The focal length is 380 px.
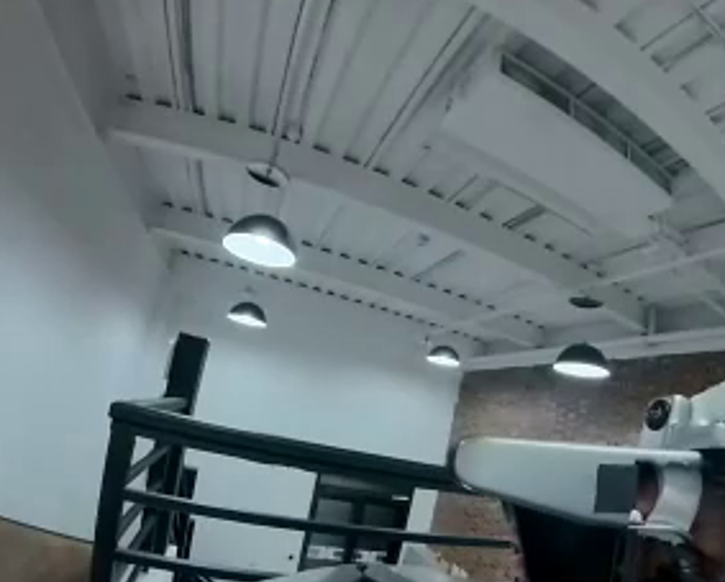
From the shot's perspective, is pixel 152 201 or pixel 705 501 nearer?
pixel 705 501

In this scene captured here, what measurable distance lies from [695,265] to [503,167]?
210.0 cm

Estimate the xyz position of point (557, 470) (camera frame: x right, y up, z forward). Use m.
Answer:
(0.077, -0.067, 0.130)

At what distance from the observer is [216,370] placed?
5.80 m

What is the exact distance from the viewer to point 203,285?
6091 millimetres

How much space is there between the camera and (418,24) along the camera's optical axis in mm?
1943

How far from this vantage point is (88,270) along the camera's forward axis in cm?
310.7

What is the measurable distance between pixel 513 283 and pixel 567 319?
52.82 inches

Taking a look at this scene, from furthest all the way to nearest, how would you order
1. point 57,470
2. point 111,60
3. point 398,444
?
point 398,444
point 57,470
point 111,60

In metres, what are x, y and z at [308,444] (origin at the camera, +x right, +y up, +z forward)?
(-0.152, -0.425, 1.011)

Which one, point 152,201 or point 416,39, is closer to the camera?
point 416,39

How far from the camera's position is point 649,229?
7.863 ft

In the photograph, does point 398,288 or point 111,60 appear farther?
point 398,288

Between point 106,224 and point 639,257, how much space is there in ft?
16.23

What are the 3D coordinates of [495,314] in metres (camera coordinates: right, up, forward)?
(1.787, -0.271, 5.088)

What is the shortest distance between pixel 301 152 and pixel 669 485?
324.6cm

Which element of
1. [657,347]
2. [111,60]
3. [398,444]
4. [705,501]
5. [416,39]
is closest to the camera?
[705,501]

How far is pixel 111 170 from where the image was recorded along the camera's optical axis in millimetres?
3060

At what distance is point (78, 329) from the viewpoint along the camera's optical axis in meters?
3.09

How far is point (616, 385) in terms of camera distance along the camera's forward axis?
4.28 meters

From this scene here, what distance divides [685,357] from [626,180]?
2.80 meters

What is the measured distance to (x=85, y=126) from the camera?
7.974 feet

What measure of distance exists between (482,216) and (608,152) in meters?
1.56
